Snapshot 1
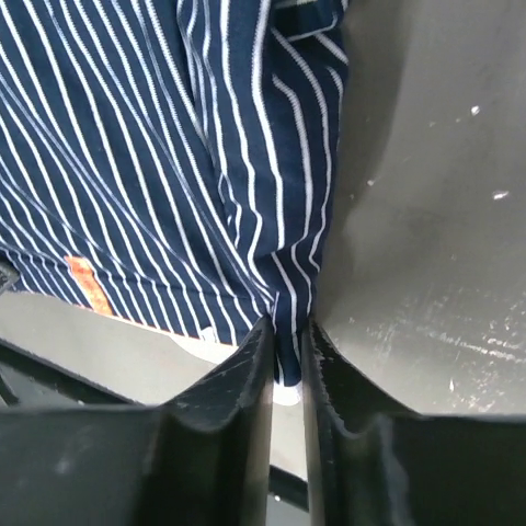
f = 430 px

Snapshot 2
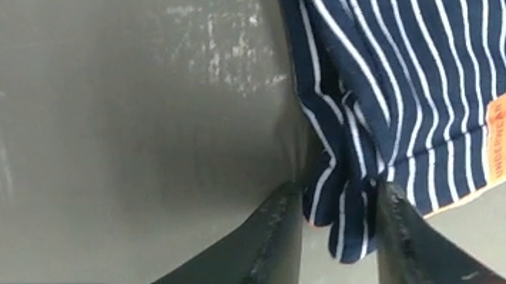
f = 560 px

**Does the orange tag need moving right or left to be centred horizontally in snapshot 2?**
left

